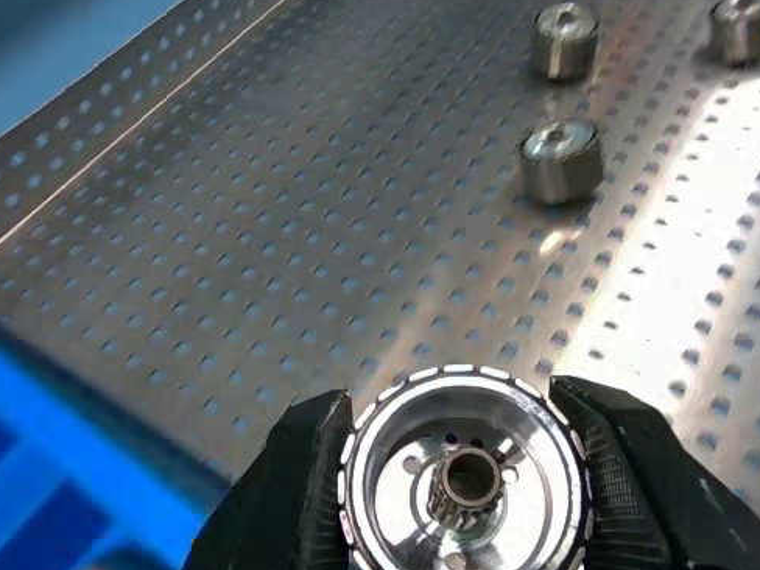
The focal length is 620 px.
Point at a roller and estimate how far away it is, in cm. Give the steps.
Pixel: (464, 492)
Endpoints: (341, 523), (584, 474)
Span in pixels = sqrt((584 - 341)^2 + (523 - 474)^2) = 248 px
Physical span ≈ 3.6 cm
Depth = focal length * physical span / span in pixels = 620 * 3.6 / 248 = 9.0 cm
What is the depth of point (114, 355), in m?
0.261
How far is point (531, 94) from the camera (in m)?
0.322
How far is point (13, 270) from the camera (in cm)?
29.7
